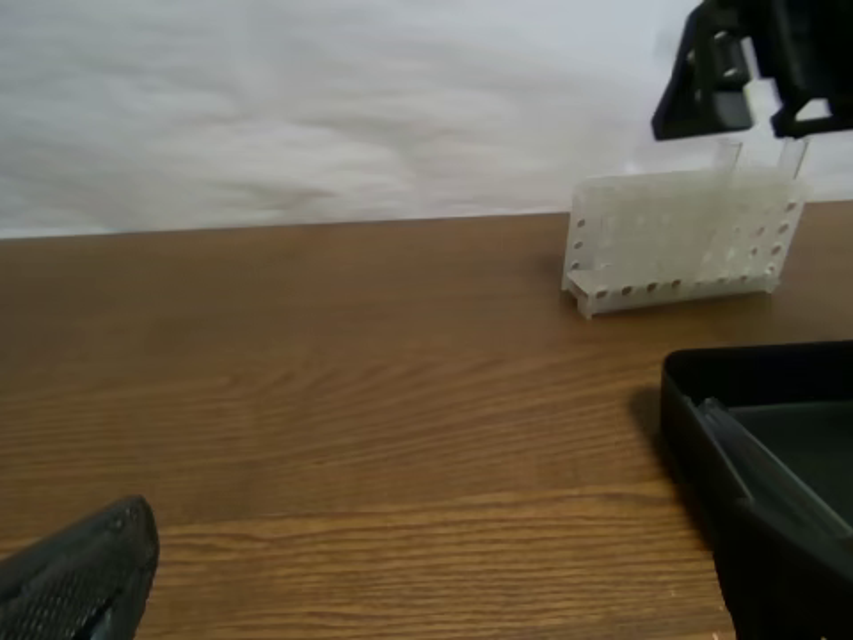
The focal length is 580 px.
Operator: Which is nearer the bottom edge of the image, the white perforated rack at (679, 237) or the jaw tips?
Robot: the jaw tips
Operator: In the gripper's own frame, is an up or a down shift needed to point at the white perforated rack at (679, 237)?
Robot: down
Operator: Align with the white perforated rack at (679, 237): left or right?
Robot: right
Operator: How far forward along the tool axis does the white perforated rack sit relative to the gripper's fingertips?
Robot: 35.8 cm
